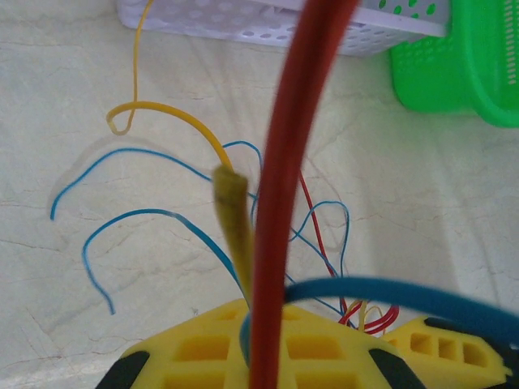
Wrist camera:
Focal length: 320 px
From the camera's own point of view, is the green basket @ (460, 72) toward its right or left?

right

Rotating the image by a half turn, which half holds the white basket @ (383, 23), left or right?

left

